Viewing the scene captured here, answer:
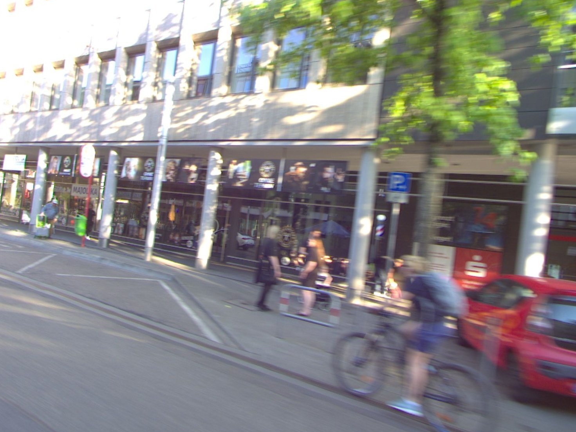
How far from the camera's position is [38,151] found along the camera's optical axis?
743 inches

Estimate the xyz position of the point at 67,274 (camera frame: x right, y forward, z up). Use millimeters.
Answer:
(-5267, 8936, -1342)

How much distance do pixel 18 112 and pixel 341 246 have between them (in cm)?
1629

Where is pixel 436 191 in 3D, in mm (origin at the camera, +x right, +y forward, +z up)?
(2035, 5415, 318)

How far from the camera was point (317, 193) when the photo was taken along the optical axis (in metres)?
10.6

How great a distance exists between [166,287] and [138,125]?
727 centimetres

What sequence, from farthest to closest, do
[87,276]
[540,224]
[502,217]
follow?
[502,217], [87,276], [540,224]

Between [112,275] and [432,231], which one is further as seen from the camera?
[112,275]

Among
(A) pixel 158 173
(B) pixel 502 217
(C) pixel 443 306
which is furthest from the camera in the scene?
(A) pixel 158 173

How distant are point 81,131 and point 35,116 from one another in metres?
3.70

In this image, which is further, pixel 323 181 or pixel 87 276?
pixel 323 181

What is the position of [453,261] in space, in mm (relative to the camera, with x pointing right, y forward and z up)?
(4865, 11558, -1307)

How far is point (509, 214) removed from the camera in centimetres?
1103

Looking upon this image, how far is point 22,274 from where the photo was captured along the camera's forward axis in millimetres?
8315

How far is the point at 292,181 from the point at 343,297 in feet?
11.2

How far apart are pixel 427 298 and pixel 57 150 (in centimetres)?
1860

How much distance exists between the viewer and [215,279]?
10.5 metres

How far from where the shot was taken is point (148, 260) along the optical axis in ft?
40.7

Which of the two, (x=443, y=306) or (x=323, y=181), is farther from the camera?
(x=323, y=181)

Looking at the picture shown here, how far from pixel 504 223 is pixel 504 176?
129 cm

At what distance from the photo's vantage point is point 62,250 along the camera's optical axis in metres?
12.2

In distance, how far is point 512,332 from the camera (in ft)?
16.7

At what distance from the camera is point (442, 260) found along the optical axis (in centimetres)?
1172
